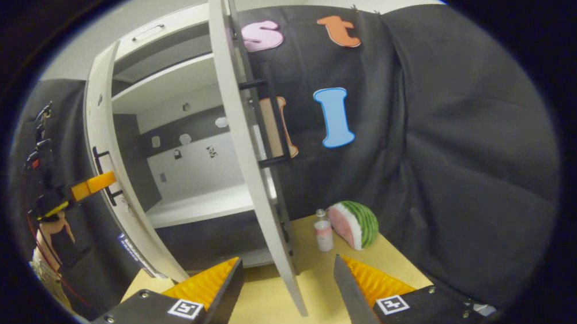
- distance camera point x=209, y=246
Report lengths in centimetres.
- 60.8 cm
- distance camera point x=298, y=253
Report lengths in centimetres.
- 68.9 cm
- distance camera point x=255, y=176
Report lengths in centimetres.
- 17.9 cm
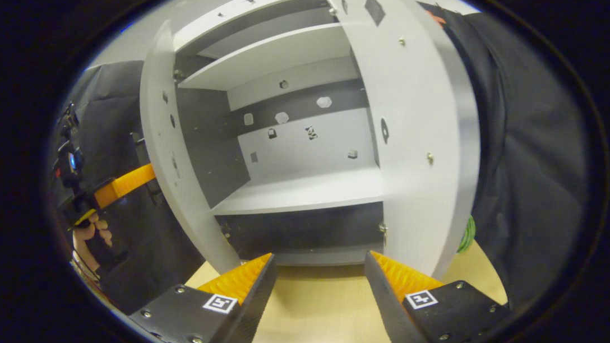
- distance camera point x=337, y=72
Report lengths in centimetres.
- 51.2 cm
- distance camera point x=251, y=109
Report lengths in centimetres.
- 61.9 cm
- distance camera point x=436, y=284
Report lengths in centimetres.
- 6.4 cm
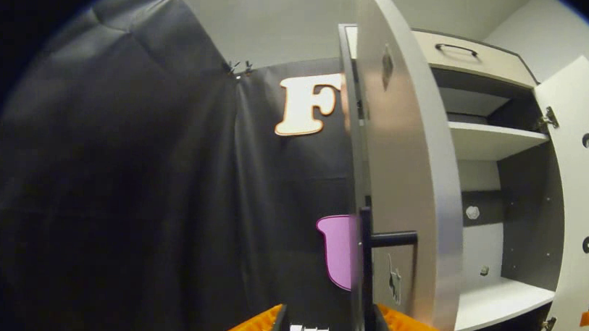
- distance camera point x=404, y=59
Report lengths in centimetres.
- 11.8 cm
- distance camera point x=434, y=266
Report lengths in centimetres.
- 8.4 cm
- distance camera point x=416, y=138
Report lengths in centimetres.
- 11.6 cm
